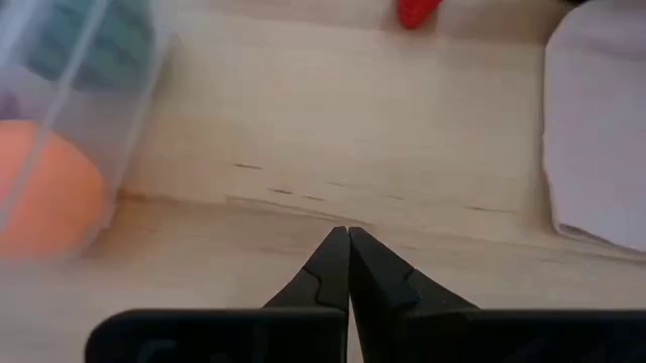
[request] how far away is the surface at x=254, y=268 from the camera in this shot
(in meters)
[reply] That's 0.149 m.
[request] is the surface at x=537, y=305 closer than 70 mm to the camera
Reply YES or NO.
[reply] NO
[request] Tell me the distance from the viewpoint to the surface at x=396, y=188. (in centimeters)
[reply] 15.8 cm from the camera.
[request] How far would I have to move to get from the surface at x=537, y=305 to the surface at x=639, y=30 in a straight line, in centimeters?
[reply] My estimate is 14.8 cm.
